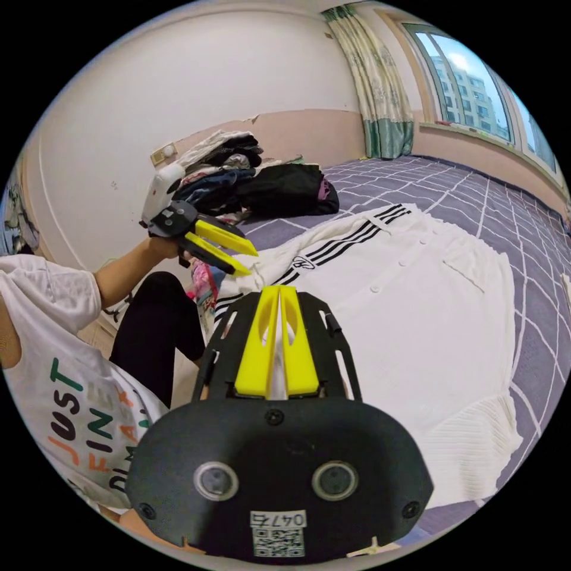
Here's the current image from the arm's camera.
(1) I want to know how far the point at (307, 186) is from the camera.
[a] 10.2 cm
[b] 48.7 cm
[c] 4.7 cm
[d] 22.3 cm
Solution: b
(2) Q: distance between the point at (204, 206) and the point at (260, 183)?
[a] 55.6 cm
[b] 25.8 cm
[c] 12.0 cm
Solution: b
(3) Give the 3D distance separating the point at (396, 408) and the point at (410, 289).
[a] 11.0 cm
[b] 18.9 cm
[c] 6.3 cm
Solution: b
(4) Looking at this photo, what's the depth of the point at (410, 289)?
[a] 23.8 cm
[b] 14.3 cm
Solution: a
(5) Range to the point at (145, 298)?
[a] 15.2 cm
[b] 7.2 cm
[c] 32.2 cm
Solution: c
